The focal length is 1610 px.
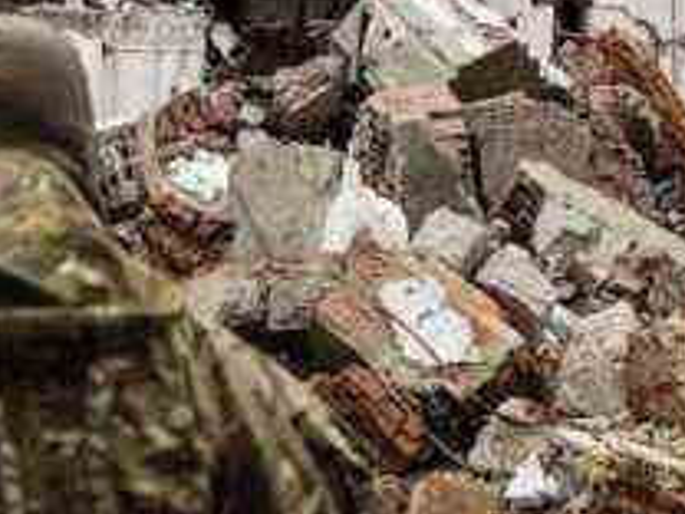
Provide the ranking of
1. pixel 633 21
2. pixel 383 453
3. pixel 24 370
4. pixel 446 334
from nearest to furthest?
1. pixel 24 370
2. pixel 383 453
3. pixel 446 334
4. pixel 633 21

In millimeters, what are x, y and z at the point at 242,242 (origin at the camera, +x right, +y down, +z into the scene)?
(-598, -87, 9644)

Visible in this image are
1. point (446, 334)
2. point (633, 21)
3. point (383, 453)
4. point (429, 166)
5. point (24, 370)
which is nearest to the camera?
point (24, 370)

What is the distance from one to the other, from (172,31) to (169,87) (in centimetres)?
46

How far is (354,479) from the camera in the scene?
194 cm

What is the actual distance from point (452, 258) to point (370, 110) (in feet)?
9.07

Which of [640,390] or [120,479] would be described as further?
[640,390]

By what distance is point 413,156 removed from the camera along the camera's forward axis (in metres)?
11.4

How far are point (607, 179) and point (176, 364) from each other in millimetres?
10980

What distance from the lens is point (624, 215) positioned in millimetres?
11239

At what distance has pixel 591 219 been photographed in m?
11.0

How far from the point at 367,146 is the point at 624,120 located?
366 cm

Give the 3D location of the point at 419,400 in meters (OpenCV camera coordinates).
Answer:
(0.31, 0.61, 7.10)

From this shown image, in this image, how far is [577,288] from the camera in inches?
412

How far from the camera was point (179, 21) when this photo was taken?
12.7 metres

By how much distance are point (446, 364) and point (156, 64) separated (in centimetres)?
529

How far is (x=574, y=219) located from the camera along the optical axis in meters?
10.9

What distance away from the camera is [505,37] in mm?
15144

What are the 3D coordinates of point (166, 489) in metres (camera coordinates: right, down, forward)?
(-0.19, 0.25, 1.74)

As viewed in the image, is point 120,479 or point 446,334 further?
point 446,334

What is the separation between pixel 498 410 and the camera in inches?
275

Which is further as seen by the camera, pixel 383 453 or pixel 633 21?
pixel 633 21

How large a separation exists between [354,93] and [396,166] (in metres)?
2.51
